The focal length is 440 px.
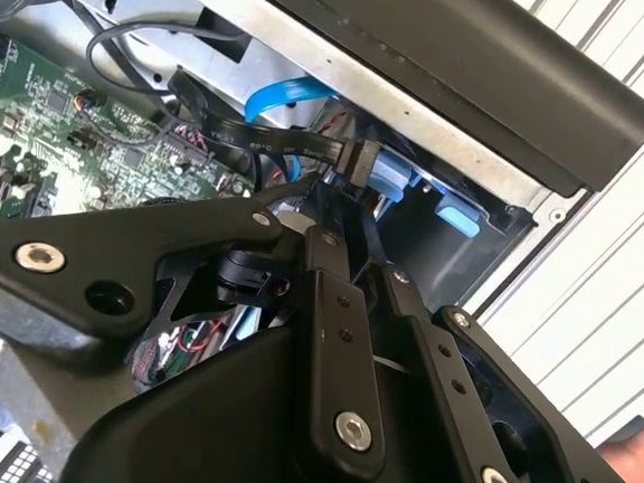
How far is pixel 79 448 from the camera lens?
2.15 inches

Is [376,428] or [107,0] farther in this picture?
[107,0]

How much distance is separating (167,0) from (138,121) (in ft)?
0.392

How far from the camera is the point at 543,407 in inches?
3.79

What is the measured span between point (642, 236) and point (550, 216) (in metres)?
0.232

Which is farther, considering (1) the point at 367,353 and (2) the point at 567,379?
(2) the point at 567,379

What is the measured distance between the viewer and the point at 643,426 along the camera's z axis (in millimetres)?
513

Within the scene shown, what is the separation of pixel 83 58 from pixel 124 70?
3.1 cm

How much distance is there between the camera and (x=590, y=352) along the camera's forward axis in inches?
14.20

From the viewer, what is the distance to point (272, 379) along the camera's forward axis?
0.077 metres

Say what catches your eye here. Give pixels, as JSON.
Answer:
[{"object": "wire plug", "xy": [358, 158]}]

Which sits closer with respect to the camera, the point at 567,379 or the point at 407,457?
the point at 407,457

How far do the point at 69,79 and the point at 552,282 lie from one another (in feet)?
1.228

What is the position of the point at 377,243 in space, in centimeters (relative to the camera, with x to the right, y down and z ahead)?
(1.7, 0.0, 14.0)

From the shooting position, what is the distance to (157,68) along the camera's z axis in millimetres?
291

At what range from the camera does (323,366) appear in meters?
0.076

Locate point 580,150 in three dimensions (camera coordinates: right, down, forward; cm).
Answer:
(8.1, -2.8, 13.6)

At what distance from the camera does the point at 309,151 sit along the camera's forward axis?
0.420ft
